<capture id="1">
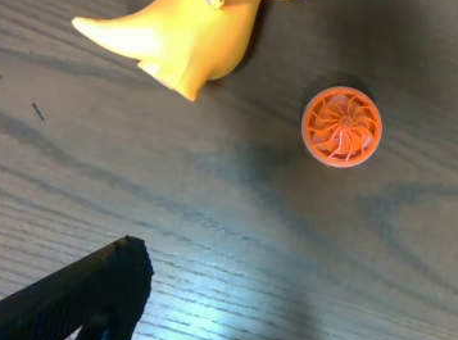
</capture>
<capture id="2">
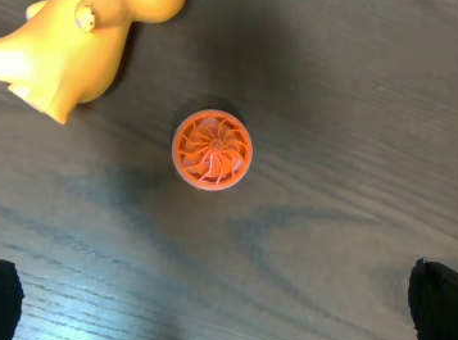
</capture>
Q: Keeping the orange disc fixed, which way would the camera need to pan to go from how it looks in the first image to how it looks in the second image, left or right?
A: Right
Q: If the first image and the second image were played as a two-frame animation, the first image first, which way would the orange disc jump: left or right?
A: Left
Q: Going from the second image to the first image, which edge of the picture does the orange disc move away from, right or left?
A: Left
